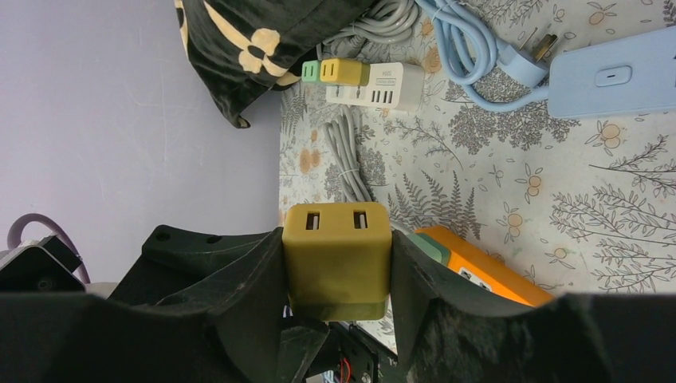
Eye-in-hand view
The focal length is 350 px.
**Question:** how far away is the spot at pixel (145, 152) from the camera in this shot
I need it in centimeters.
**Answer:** about 63 centimeters

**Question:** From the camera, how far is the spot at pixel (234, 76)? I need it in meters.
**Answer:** about 0.59 meters

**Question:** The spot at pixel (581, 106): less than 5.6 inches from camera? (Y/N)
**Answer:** N

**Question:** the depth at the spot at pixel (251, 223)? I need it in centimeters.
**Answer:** about 76 centimeters

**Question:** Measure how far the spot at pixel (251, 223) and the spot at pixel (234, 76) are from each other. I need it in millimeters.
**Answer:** about 319 millimeters

